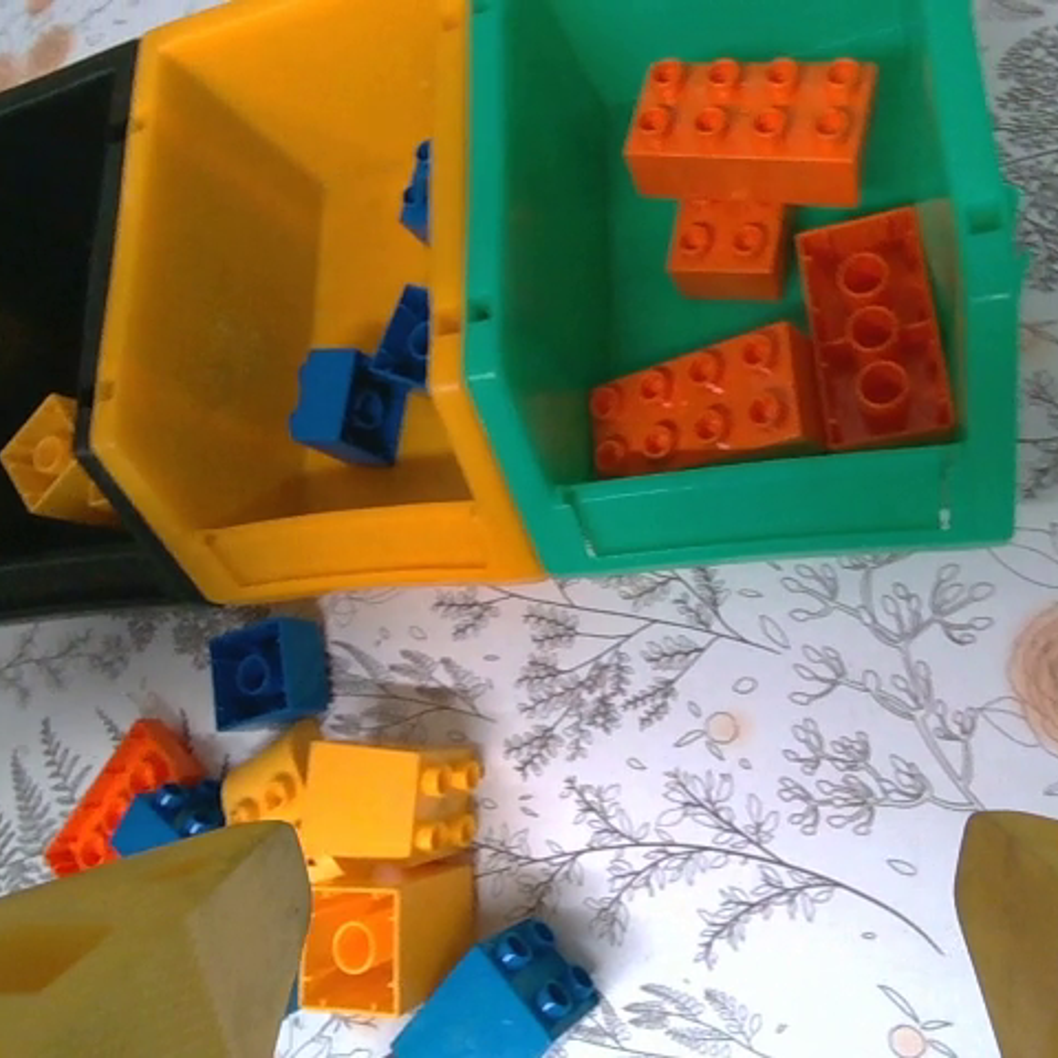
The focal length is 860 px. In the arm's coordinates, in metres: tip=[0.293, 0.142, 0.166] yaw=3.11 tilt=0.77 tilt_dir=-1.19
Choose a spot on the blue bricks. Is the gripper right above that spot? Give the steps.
Blue bricks: pixel (349, 400)
Spot straight below the gripper: (834, 787)
Error right in the picture: about -0.137 m
Error up in the picture: about 0.121 m
Picture right, in the arm's axes = (cos(yaw), sin(yaw)) = (cos(3.11), sin(3.11)) = (-1.000, 0.032)
Picture up, in the arm's axes = (-sin(yaw), cos(yaw)) = (-0.032, -1.000)
Move = error right * picture right + error up * picture up = -0.137 * (-1.000, 0.032) + 0.121 * (-0.032, -1.000) = (0.133, -0.125) m
Target = tip + move = (0.293, 0.142) + (0.133, -0.125) = (0.426, 0.017) m
Distance to move = sqrt(0.133^2 + (-0.125)^2) = 0.183 m
Lined up (within 0.02 m)? 0.183 >= 0.02, so no
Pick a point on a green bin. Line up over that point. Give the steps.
Green bin: pixel (748, 530)
Spot straight below the gripper: (834, 787)
Error right in the picture: about -0.011 m
Error up in the picture: about 0.064 m
Picture right, in the arm's axes = (cos(yaw), sin(yaw)) = (cos(3.11), sin(3.11)) = (-1.000, 0.032)
Picture up, in the arm's axes = (-sin(yaw), cos(yaw)) = (-0.032, -1.000)
Move = error right * picture right + error up * picture up = -0.011 * (-1.000, 0.032) + 0.064 * (-0.032, -1.000) = (0.009, -0.064) m
Target = tip + move = (0.293, 0.142) + (0.009, -0.064) = (0.302, 0.078) m
Distance to move = sqrt(0.009^2 + (-0.064)^2) = 0.065 m
Lined up to begin with (within 0.02 m)? 0.065 >= 0.02, so no
